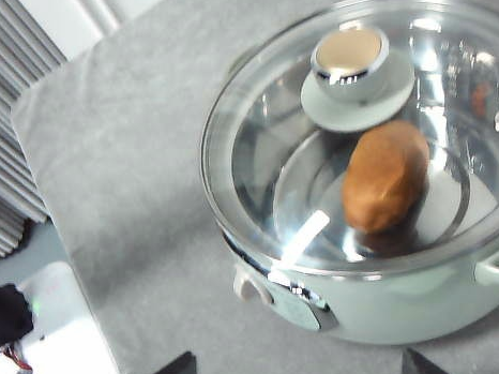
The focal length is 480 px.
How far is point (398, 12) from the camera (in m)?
0.361
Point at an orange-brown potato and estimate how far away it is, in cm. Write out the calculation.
Location: (384, 177)
Edge pixels: (360, 233), (411, 124)
Size in pixels = √((411 − 360)² + (233 − 124)²) = 120 px
Actual size ≈ 9.2 cm
Depth = focal length × actual size ÷ size in pixels = 480 × 9.2 ÷ 120 = 36.8 cm
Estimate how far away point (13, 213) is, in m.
1.591
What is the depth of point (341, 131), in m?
0.296
